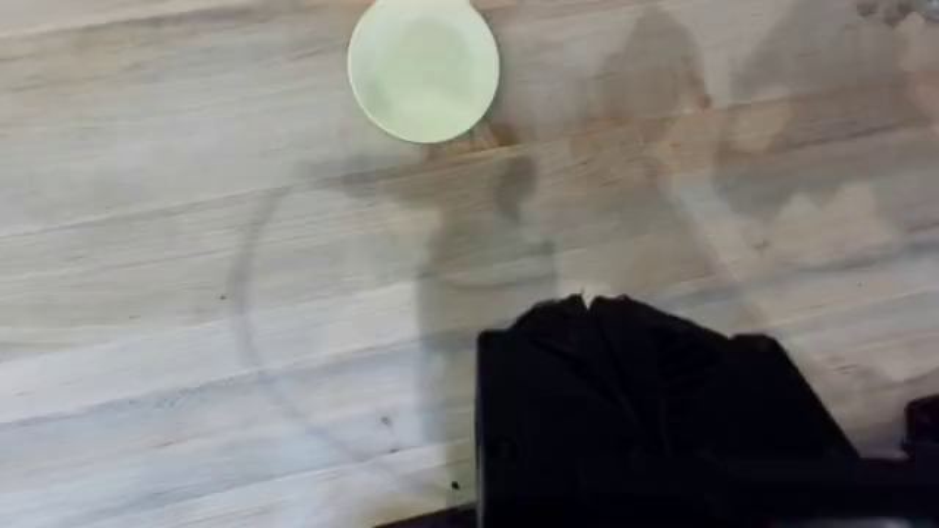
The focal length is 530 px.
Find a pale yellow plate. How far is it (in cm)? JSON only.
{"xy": [421, 46], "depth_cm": 40.8}
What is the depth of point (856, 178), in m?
0.460
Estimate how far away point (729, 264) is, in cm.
45.7
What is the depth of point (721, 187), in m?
0.448
